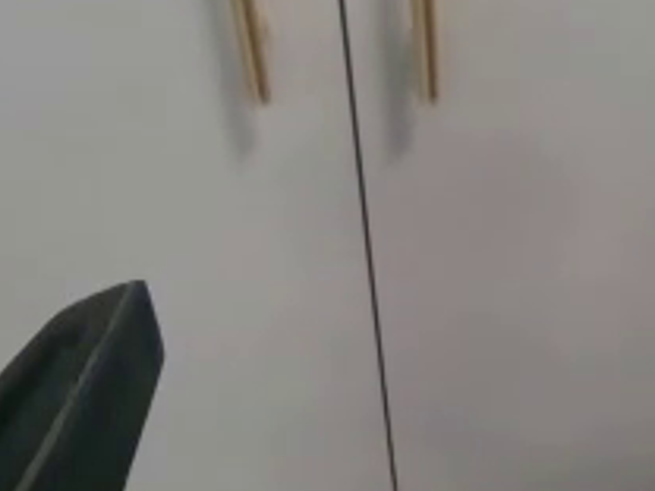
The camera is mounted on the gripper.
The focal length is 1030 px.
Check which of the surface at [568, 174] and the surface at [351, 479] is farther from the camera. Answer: the surface at [351, 479]
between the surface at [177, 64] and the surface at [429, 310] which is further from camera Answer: the surface at [429, 310]
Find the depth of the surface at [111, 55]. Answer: 508 millimeters
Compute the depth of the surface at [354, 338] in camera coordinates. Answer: 611 millimeters
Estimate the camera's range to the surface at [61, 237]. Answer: 580 millimeters
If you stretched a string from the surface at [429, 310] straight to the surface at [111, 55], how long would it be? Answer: 219 millimeters
